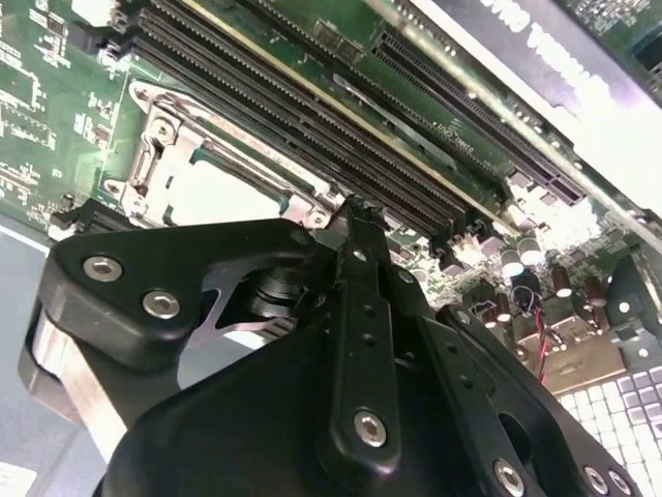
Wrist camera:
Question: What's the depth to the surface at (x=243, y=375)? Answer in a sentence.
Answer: That's 6.9 centimeters.

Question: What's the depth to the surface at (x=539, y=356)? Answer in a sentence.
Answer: That's 19.3 centimeters.

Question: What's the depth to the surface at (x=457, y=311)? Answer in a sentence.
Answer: That's 11.9 centimeters.

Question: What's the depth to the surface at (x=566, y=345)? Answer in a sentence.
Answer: That's 18.7 centimeters.

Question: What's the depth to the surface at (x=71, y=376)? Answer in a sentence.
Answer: That's 7.0 centimeters.

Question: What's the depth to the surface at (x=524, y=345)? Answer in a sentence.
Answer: That's 19.3 centimeters.

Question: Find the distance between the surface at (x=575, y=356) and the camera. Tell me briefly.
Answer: Roughly 18.1 centimeters.

